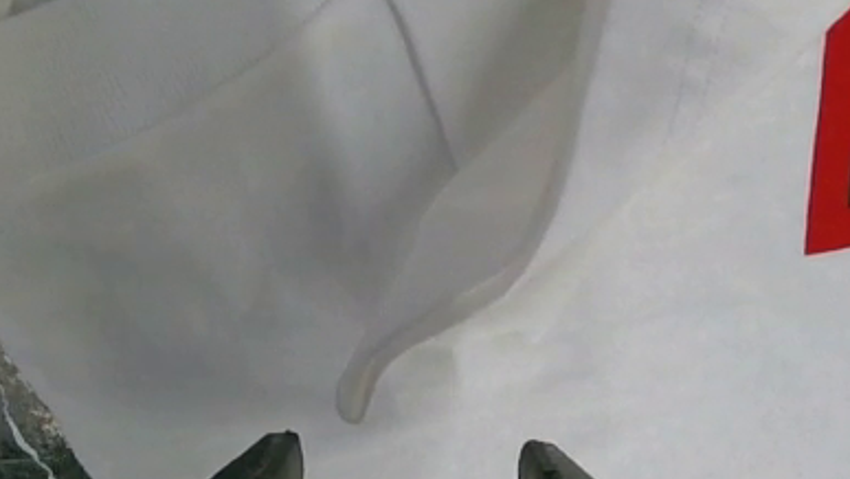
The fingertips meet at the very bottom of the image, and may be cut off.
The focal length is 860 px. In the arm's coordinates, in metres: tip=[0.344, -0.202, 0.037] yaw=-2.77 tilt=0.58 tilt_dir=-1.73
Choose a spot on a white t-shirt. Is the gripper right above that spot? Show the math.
White t-shirt: at (229, 146)
Spot straight below the gripper: (371, 406)
Error right in the image ~ -0.025 m
Error up in the image ~ 0.052 m
Image right, in the arm's axes = (cos(yaw), sin(yaw)) = (cos(-2.77), sin(-2.77)) = (-0.932, -0.363)
Image up, in the arm's axes = (-sin(yaw), cos(yaw)) = (0.363, -0.932)
Move = error right * image right + error up * image up = -0.025 * (-0.932, -0.363) + 0.052 * (0.363, -0.932) = (0.042, -0.039) m
Target = tip + move = (0.344, -0.202) + (0.042, -0.039) = (0.386, -0.241) m
Length of the move = sqrt(0.042**2 + (-0.039)**2) = 0.057 m
Lined up (within 0.02 m)? 0.057 >= 0.02, so no
